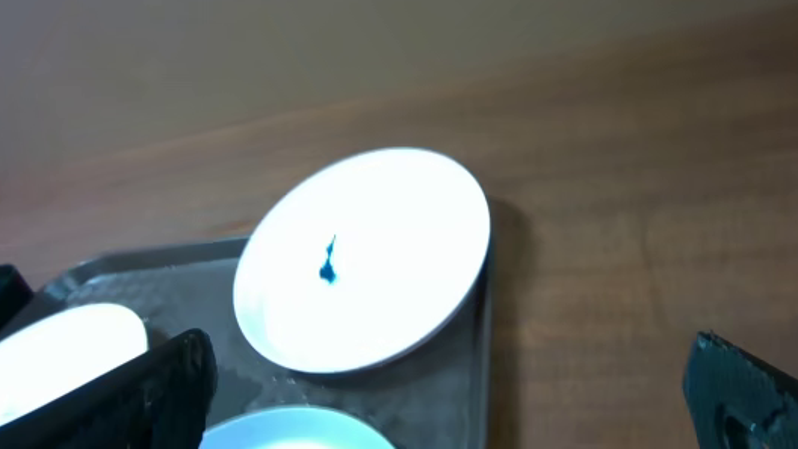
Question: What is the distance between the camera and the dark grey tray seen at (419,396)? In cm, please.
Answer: about 26.9cm

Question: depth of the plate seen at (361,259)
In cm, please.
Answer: about 35.2cm

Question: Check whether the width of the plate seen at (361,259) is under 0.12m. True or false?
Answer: false

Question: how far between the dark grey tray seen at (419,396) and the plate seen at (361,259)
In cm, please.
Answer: about 11.3cm

